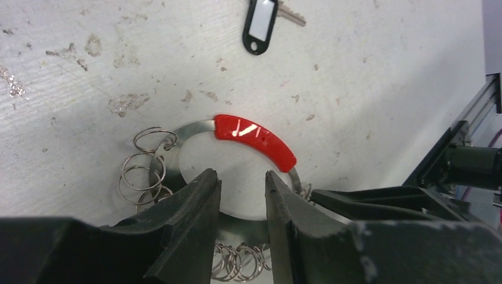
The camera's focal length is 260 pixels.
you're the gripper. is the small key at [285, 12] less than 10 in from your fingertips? Yep
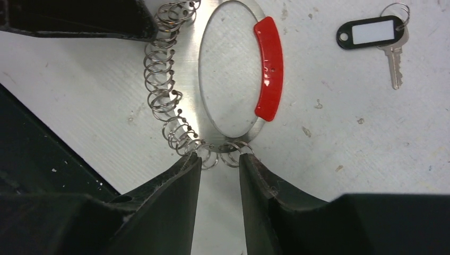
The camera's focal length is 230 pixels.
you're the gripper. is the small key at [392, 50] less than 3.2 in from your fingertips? Nope
